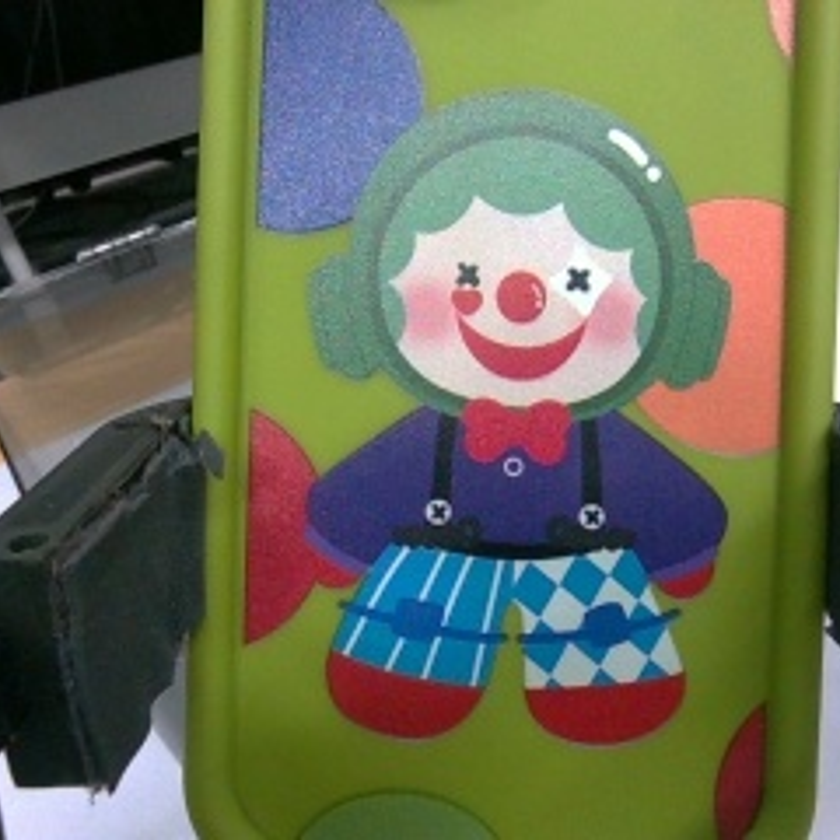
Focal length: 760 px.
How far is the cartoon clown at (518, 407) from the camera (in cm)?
8.3
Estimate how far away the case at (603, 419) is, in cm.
8.3
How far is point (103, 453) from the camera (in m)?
0.077
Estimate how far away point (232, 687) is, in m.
0.087
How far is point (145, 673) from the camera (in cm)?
7.3
